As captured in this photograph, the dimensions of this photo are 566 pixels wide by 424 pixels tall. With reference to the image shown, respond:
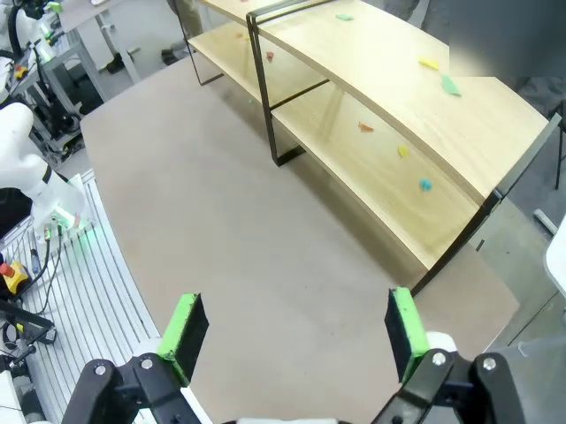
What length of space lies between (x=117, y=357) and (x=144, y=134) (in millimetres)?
594

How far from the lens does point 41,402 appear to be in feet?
1.915

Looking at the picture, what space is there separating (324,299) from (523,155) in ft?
1.332

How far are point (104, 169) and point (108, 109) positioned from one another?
0.270 meters

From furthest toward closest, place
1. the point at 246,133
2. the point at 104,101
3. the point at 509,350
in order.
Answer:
the point at 104,101, the point at 509,350, the point at 246,133

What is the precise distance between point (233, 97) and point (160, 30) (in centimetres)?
240.3

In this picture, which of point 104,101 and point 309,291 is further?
point 104,101

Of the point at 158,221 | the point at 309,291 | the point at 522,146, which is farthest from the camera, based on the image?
the point at 158,221

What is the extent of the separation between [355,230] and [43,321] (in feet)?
2.448

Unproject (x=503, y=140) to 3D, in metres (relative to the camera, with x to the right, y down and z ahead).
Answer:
(0.243, -0.086, 0.287)

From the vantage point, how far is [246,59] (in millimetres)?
676

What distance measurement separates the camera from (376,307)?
541 millimetres

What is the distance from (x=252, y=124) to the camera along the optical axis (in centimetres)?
78.9

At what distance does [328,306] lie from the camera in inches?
21.69

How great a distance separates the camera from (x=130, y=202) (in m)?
0.703

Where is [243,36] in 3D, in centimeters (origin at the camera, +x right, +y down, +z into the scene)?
(-10.4, -47.3, 73.5)

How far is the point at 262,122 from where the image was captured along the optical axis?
79.0 cm

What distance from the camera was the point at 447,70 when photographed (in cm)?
34.9

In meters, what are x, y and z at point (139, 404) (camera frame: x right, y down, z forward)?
(-0.050, 0.064, 0.089)

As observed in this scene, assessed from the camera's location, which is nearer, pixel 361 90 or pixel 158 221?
pixel 361 90

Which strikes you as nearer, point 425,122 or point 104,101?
point 425,122

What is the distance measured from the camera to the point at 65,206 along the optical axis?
0.810 metres

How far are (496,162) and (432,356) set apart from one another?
0.897 ft
